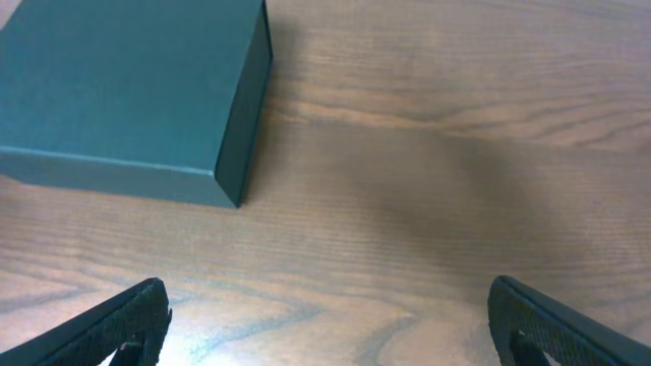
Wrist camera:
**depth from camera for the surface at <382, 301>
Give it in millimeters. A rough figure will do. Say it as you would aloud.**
Two hundred eighty-two millimetres.

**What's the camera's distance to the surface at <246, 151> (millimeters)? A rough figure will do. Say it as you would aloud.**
Three hundred two millimetres.

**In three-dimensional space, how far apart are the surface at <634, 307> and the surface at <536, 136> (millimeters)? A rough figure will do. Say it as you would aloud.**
One hundred seventy-five millimetres.

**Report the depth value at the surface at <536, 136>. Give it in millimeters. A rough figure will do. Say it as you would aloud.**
Three hundred forty-six millimetres.

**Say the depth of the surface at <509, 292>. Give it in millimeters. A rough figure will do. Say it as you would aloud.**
Eighty-five millimetres.

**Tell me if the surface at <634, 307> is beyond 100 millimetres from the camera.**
Yes.

